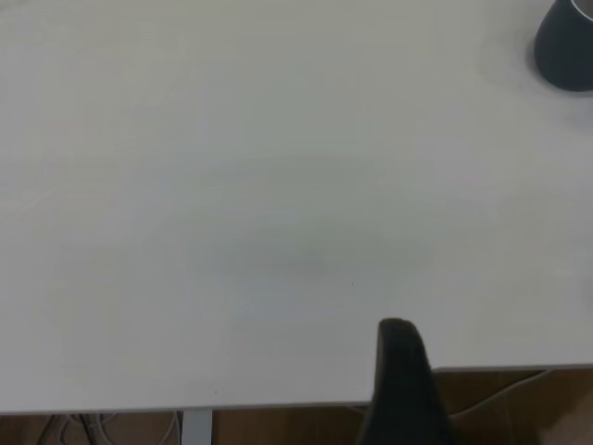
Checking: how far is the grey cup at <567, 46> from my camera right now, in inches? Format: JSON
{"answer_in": 20.7}
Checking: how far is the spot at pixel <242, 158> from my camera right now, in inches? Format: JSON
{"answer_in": 21.5}
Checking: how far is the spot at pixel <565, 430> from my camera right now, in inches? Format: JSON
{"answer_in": 48.0}
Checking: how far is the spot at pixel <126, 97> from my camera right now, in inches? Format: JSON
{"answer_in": 22.8}
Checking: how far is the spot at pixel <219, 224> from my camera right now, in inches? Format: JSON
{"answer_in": 20.4}
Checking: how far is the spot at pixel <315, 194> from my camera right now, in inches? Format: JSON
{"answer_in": 20.8}
